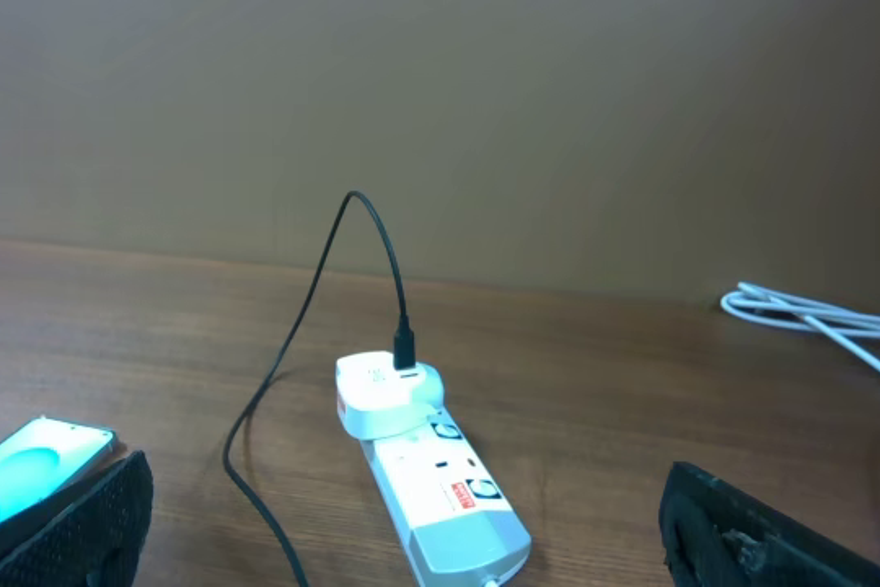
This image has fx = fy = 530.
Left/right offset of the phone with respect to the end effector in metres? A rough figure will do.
0.23 meters to the left
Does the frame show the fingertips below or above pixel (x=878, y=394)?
below
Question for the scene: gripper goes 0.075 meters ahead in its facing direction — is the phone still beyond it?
yes
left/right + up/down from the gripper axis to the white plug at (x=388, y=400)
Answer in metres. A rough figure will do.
0.01 meters to the left, then 0.13 meters down
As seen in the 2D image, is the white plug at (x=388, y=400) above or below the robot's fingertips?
above
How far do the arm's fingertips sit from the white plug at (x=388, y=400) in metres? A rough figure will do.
0.25 meters
